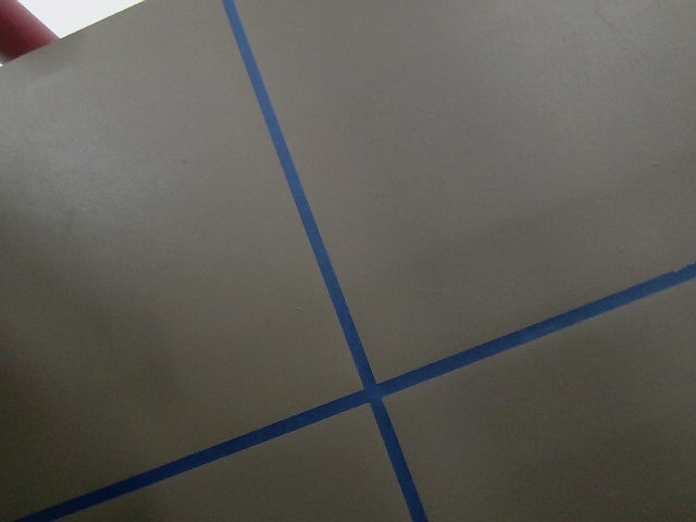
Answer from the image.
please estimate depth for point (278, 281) It's about 0.397 meters away.
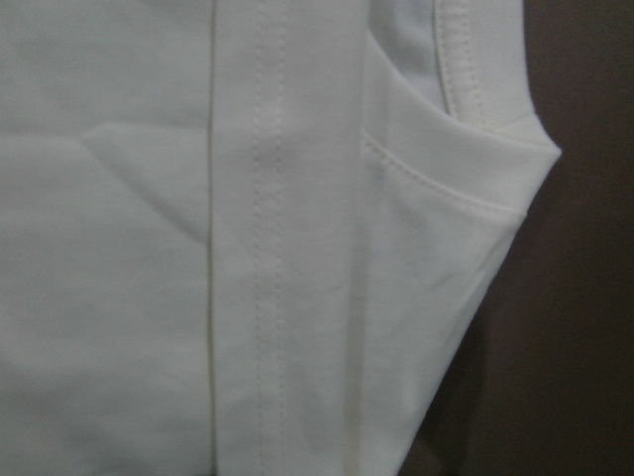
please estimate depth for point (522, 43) It's about 0.141 meters away.
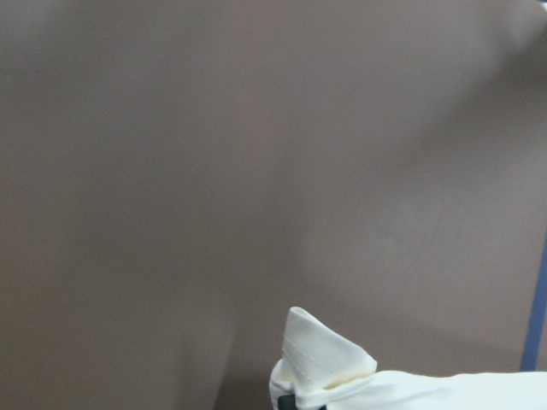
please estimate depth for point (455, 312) It's about 0.235 meters away.
